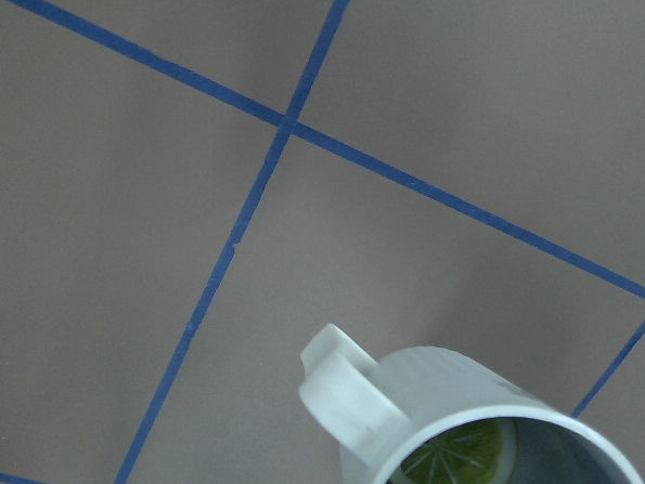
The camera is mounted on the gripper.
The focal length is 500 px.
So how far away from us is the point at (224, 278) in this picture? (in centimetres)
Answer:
40.5
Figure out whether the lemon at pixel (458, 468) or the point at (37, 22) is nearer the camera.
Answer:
lemon at pixel (458, 468)
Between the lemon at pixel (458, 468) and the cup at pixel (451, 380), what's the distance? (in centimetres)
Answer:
5.8
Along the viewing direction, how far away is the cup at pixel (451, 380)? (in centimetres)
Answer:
15.9
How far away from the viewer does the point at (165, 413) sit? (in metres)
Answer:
0.447
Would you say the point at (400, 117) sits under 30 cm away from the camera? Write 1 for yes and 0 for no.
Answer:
0
